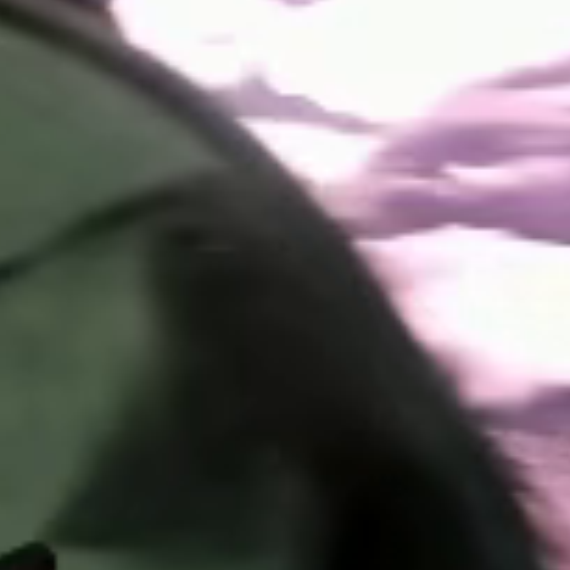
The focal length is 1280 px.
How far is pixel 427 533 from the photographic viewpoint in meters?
0.195

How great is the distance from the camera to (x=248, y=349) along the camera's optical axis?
19.3cm

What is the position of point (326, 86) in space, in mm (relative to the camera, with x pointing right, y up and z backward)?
(5, 26, -169)

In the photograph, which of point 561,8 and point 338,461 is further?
point 338,461

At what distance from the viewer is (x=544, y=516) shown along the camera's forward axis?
0.186m

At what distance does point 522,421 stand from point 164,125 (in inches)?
2.59

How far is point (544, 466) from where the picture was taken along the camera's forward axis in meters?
0.181

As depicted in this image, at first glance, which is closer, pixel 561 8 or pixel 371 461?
pixel 561 8

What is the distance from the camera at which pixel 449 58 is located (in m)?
0.159

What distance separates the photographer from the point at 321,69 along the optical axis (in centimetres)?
16.9

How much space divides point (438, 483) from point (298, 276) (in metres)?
0.038

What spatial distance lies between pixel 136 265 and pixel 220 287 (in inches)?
0.54

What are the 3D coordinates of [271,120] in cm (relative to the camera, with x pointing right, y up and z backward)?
(-0.2, 2.2, -17.6)

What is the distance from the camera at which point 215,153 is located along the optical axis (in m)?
0.183

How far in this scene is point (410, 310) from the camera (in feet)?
0.591

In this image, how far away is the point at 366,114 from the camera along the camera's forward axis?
0.168 metres

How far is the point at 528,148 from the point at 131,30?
0.058m

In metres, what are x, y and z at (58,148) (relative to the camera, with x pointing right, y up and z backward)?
(-0.034, 0.020, -0.195)

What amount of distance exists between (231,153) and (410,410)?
0.045m

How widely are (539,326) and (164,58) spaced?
0.063 meters
